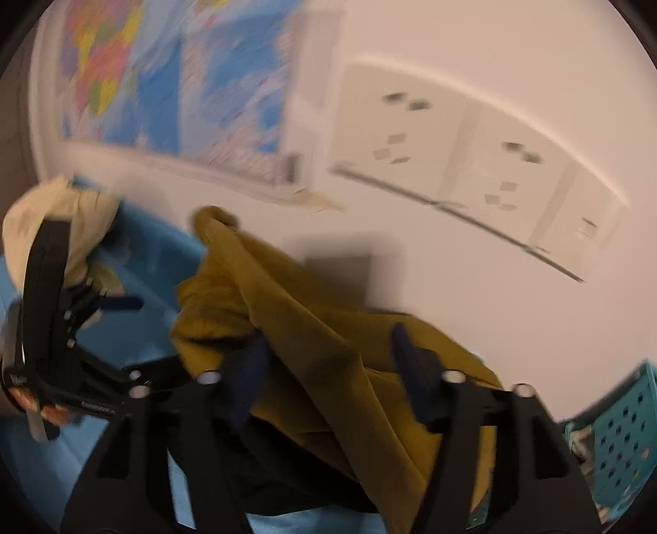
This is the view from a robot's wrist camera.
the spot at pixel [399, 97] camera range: 12.7 centimeters
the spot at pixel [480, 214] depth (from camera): 15.4 centimeters
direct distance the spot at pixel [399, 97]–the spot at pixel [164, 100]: 24.7 centimeters
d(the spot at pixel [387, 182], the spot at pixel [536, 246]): 12.8 centimeters
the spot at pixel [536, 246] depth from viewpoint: 14.4 centimeters
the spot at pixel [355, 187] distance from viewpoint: 18.5 centimeters
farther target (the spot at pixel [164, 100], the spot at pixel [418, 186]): the spot at pixel [164, 100]
